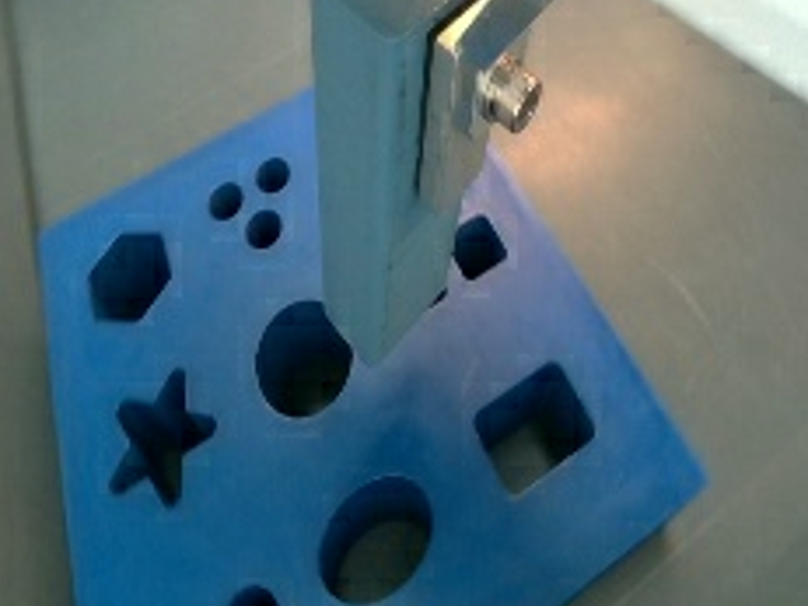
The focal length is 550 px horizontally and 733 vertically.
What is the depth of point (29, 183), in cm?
37.4
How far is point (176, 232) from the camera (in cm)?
27.9
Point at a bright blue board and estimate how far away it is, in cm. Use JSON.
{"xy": [159, 310], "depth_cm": 26.0}
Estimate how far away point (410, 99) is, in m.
0.122
